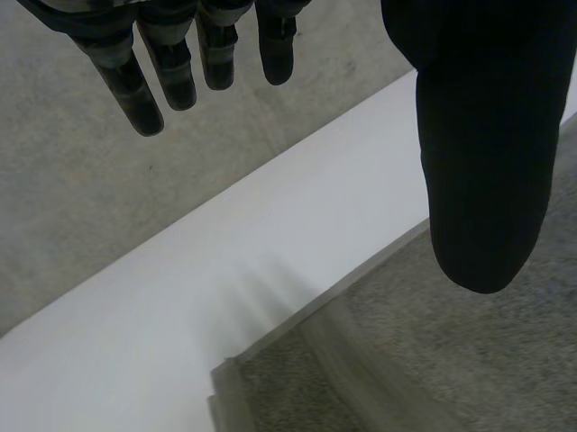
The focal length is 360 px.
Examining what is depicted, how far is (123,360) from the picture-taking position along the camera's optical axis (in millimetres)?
340

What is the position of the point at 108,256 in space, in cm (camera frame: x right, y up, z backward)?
(-30.1, -6.3, -58.6)

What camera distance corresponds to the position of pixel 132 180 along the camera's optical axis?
573mm

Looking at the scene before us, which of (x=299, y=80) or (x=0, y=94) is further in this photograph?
(x=299, y=80)

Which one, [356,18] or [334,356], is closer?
[334,356]

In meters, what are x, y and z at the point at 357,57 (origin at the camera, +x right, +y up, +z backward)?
(0.134, 0.319, -0.693)

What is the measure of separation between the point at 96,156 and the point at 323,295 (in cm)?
44.2

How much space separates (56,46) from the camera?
19.14 inches

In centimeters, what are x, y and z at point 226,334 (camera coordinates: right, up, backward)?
(-5.4, -10.0, -30.4)

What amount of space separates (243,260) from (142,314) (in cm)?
13.0

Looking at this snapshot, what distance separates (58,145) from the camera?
20.33 inches

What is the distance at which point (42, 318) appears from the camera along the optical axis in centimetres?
52.7

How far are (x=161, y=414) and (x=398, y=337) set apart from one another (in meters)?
0.18

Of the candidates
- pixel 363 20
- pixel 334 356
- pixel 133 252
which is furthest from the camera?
pixel 363 20

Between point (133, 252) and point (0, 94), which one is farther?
point (133, 252)

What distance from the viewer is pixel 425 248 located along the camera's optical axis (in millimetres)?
280

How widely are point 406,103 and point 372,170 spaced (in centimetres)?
22.4

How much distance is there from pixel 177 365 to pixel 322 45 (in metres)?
0.59

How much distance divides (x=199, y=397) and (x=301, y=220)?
21.4 centimetres

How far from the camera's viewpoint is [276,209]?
0.47 meters

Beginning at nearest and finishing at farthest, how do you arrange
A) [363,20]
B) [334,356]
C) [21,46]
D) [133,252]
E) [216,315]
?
[334,356], [216,315], [21,46], [133,252], [363,20]

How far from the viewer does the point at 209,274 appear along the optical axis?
40.4 cm

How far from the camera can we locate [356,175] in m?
0.44
